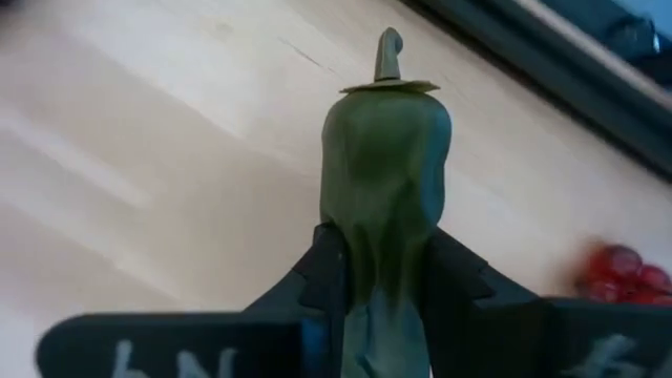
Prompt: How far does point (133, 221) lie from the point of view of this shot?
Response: about 0.172 metres

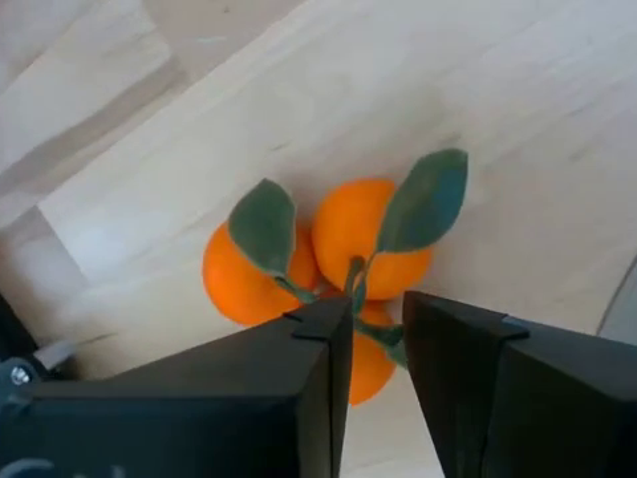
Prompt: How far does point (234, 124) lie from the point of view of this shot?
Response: about 0.171 metres

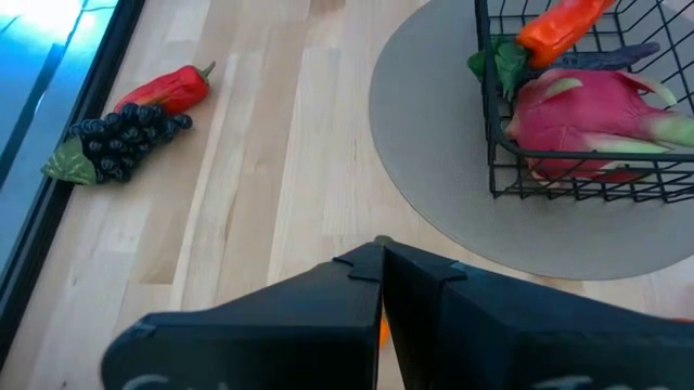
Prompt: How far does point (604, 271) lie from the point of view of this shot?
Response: about 0.302 metres

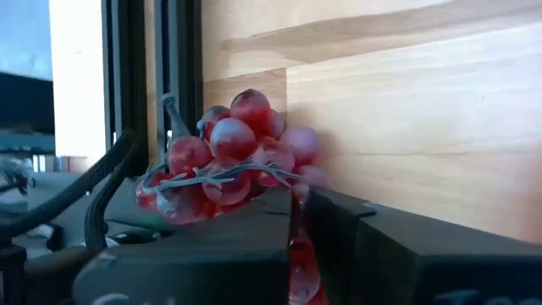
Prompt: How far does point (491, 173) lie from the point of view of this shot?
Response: about 0.105 metres

